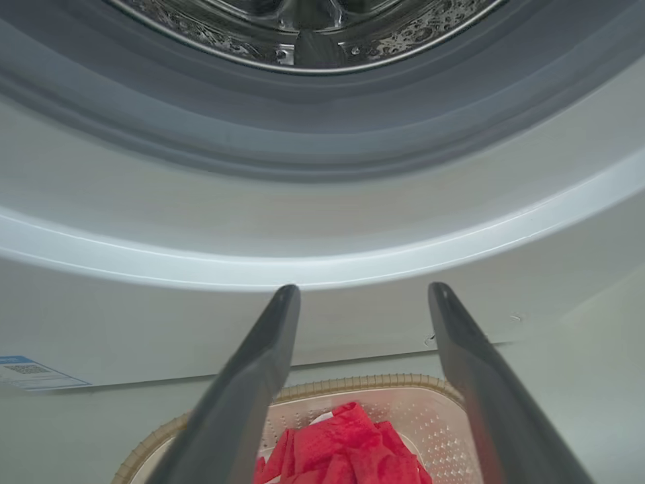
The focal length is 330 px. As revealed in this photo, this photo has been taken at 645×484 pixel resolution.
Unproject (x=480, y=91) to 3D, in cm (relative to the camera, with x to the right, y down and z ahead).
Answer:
(6.1, -5.8, 11.7)

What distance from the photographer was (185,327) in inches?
9.23

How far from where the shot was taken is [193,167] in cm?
13.8

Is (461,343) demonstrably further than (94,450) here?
No

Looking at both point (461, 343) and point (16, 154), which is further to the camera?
point (16, 154)

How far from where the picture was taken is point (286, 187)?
154mm

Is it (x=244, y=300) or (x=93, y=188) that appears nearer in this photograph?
(x=93, y=188)

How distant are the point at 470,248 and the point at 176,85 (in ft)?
0.551

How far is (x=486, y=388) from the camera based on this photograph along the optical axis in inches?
2.29

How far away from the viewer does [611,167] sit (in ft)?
0.492

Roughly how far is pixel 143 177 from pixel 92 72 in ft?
0.141

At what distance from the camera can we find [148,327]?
0.754ft

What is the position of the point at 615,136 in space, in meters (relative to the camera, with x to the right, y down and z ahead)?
(0.141, -0.051, 0.136)

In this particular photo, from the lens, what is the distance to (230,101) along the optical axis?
13.3 cm

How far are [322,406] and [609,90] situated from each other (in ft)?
0.863

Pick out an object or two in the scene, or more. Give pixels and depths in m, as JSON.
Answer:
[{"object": "clothes", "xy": [338, 450], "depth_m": 0.246}]

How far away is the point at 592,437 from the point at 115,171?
1.712 feet

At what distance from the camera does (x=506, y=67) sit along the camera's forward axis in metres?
0.113
